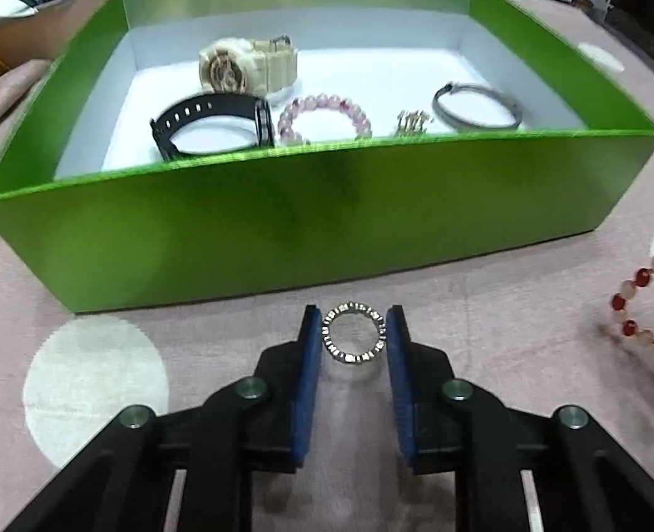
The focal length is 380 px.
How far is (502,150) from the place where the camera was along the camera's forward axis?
4.20 inches

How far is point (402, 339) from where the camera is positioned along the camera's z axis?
0.10m

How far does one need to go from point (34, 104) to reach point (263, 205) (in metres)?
0.11

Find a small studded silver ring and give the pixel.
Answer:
[351, 358]

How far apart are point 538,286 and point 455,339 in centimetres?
5.3

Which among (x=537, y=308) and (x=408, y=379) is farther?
(x=537, y=308)

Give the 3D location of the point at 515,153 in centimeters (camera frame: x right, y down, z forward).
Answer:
(6.1, -3.5, 10.9)

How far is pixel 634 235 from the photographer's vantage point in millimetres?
180

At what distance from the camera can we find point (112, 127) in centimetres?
19.8

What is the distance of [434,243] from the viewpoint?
0.15 meters

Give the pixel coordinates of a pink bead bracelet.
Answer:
(324, 117)

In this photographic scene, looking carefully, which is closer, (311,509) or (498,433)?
(498,433)

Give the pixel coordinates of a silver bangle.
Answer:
(477, 107)

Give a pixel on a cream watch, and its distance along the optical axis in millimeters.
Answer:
(246, 64), 187 millimeters

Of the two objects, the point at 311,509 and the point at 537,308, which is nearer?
the point at 311,509

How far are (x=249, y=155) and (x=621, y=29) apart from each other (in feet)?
10.17

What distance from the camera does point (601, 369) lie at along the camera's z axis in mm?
137

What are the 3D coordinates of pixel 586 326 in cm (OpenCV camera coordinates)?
(12.0, 3.2, 14.8)

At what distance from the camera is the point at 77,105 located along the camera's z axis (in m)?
0.15

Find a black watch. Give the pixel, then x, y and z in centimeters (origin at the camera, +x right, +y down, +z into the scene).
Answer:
[209,123], at (-7.1, -8.2, 20.8)

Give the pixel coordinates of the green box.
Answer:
(290, 223)

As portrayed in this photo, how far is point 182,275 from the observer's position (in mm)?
129
